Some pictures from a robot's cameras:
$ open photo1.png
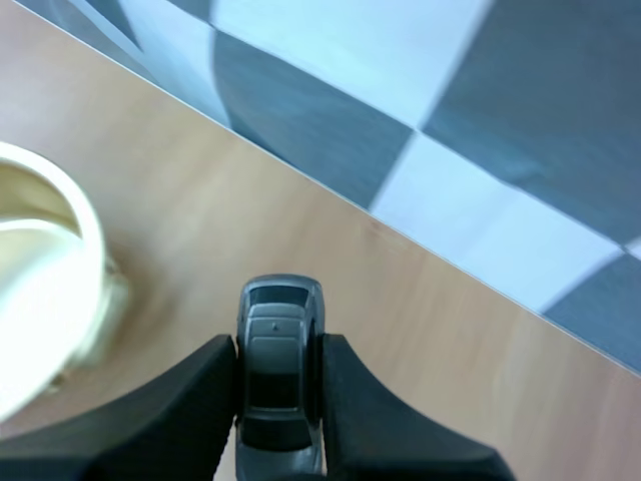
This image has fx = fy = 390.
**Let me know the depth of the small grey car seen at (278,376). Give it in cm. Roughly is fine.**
Approx. 11cm

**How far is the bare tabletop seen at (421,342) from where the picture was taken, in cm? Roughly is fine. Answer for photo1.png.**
Approx. 29cm

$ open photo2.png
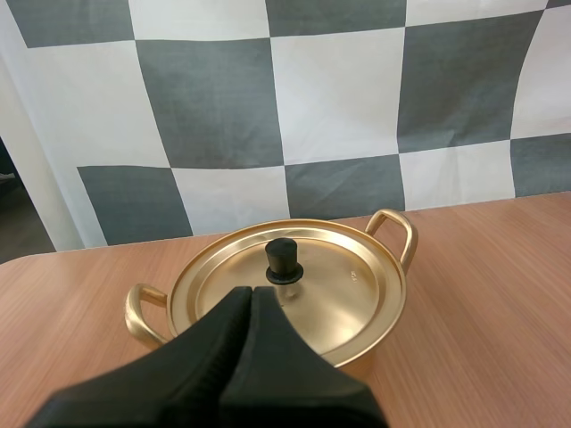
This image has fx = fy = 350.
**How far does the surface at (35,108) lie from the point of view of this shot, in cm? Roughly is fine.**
Approx. 45cm

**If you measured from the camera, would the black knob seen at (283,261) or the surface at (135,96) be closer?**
The black knob seen at (283,261)

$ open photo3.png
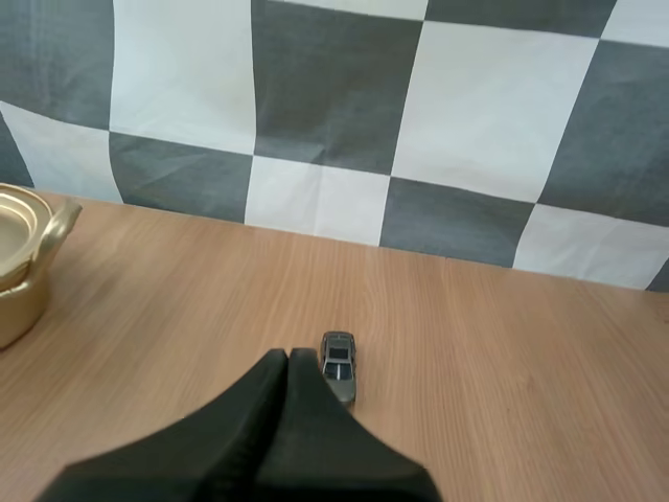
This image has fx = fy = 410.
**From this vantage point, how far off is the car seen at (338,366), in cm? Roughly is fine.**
Approx. 29cm

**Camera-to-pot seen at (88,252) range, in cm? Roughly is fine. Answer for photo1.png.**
Approx. 21cm

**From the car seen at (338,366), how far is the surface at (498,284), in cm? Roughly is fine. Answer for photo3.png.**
Approx. 23cm

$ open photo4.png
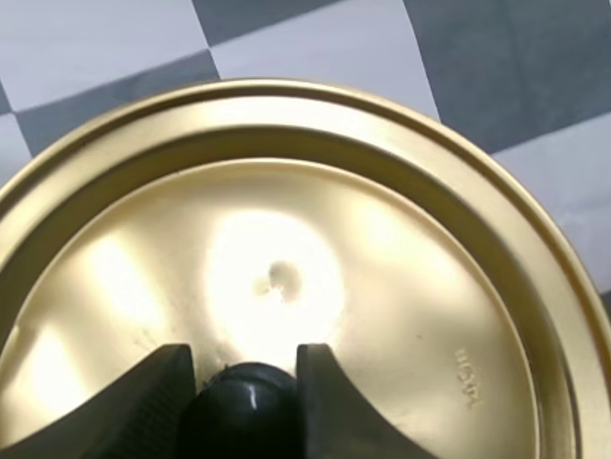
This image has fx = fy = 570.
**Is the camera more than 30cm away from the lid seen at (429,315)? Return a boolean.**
False

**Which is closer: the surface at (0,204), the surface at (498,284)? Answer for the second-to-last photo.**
The surface at (0,204)

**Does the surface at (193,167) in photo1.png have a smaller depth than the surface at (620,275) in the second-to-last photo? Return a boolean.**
True

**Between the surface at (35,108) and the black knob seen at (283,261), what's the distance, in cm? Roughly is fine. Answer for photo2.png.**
Approx. 43cm

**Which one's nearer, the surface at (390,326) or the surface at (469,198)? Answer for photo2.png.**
The surface at (390,326)

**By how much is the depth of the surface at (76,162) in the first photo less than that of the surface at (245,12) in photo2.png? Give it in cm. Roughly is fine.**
10cm

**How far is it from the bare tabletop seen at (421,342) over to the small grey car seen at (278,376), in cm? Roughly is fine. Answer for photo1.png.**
Approx. 20cm

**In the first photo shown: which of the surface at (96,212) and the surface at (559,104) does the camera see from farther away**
The surface at (96,212)

